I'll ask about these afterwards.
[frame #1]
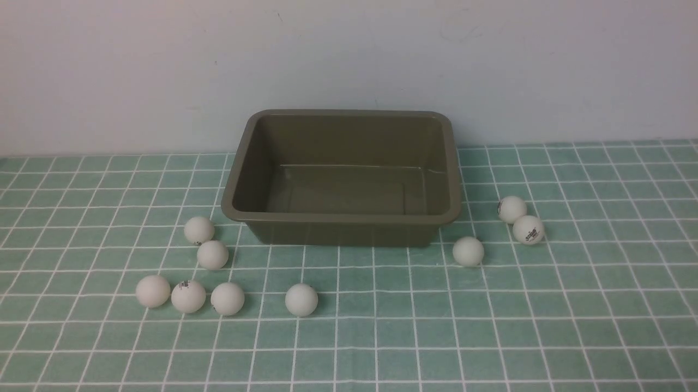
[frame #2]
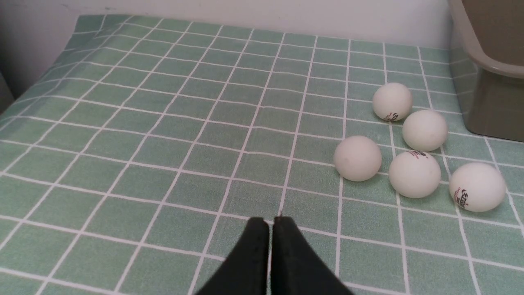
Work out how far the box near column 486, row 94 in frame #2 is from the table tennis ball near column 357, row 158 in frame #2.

around 143 millimeters

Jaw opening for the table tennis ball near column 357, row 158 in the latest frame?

around 40 millimeters

